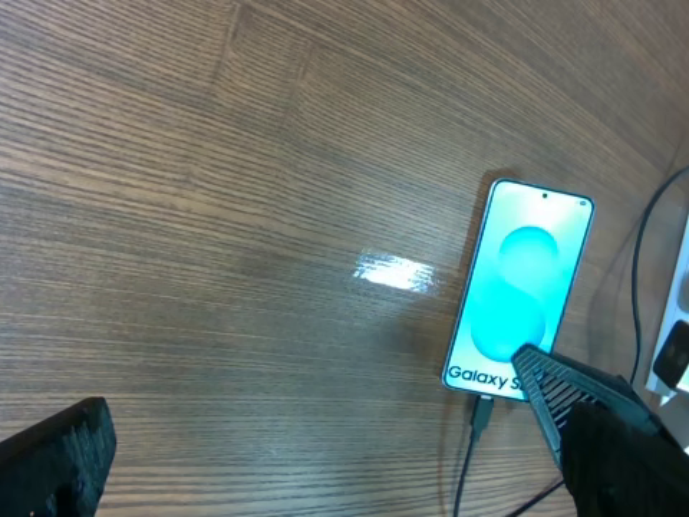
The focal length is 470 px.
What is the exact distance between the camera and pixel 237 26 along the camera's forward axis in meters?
0.202

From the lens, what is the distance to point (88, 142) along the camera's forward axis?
0.184 meters

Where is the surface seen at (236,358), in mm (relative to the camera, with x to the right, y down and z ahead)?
(-56, 52, 241)

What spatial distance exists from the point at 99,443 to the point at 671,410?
2.182 ft

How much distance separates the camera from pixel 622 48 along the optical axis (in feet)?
1.112

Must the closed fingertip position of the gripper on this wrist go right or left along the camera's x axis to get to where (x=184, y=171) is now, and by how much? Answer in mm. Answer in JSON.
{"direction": "left", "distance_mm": 70}

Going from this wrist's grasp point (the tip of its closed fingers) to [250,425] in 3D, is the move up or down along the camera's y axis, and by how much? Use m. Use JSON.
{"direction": "down", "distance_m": 0.058}

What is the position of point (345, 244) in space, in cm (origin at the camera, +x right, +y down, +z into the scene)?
(0.0, -0.8, 25.8)

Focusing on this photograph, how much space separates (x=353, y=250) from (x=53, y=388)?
157mm

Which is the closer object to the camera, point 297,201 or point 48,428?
point 48,428

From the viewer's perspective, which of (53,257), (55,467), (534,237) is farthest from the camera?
(534,237)

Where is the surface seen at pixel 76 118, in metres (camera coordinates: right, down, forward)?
(-0.105, -0.055, 0.181)

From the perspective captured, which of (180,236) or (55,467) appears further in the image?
(180,236)

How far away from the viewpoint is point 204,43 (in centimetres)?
19.7

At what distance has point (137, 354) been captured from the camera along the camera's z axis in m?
0.215

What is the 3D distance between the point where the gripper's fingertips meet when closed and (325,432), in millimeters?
202

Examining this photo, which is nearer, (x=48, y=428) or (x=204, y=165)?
(x=48, y=428)

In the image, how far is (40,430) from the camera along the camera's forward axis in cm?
7.5

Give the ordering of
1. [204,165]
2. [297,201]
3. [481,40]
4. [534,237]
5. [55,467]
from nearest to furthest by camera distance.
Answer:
1. [55,467]
2. [204,165]
3. [297,201]
4. [481,40]
5. [534,237]

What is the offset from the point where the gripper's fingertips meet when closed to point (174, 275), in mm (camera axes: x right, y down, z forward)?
(-78, -26, 119)

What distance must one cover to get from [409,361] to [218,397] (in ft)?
0.413

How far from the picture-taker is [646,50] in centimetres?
35.4

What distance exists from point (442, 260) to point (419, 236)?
27 mm

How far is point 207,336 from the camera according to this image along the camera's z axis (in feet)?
0.754

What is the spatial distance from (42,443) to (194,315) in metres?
0.154

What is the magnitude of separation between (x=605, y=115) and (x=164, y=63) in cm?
31.4

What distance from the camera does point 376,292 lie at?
0.908 ft
